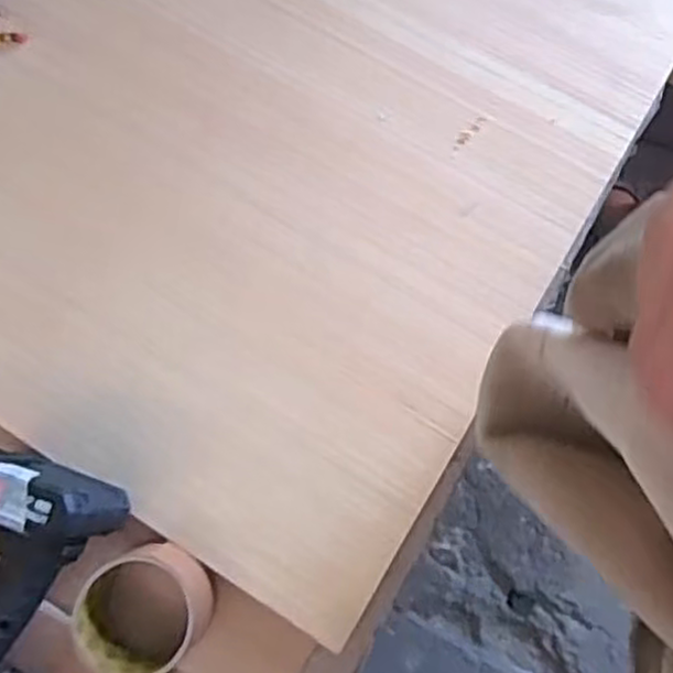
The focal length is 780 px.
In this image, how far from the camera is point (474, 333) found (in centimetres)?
58.7

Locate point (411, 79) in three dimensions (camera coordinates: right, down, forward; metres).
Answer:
(0.062, -0.212, 0.614)

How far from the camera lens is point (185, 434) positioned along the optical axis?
0.626 m

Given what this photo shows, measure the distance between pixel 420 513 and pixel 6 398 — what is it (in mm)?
331

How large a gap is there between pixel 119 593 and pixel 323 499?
0.166 metres

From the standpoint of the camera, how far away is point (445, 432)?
1.914ft

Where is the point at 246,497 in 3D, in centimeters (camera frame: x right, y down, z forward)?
(-6.0, 11.3, 61.2)

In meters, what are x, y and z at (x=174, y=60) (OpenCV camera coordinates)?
(-0.134, -0.237, 0.664)

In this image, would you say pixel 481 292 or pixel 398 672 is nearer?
pixel 481 292

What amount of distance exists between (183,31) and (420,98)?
0.215m

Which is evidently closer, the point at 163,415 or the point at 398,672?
the point at 163,415

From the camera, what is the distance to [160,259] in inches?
25.53

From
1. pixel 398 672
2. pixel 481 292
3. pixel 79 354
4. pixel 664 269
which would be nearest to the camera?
pixel 664 269

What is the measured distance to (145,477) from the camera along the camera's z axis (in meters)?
0.630

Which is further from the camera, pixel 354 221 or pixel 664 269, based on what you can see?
pixel 354 221

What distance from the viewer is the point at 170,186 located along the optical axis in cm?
65.1

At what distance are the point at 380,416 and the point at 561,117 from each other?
10.72 inches

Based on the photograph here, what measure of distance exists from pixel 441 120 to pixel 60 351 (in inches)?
13.71

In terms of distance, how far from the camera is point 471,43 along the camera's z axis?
1.988 ft

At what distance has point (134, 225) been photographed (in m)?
0.655

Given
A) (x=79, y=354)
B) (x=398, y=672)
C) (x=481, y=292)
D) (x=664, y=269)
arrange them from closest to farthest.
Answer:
(x=664, y=269) < (x=481, y=292) < (x=79, y=354) < (x=398, y=672)

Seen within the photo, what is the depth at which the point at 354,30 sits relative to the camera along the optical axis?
63.0 centimetres

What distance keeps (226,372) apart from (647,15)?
440 millimetres
